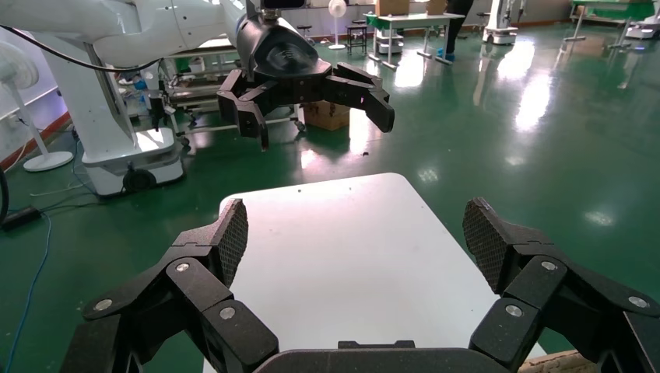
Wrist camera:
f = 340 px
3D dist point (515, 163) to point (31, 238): 11 feet
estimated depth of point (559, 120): 11 feet
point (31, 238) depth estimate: 7 feet
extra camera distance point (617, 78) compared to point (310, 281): 11 feet
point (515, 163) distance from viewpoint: 8 feet
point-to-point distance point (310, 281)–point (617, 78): 17 feet
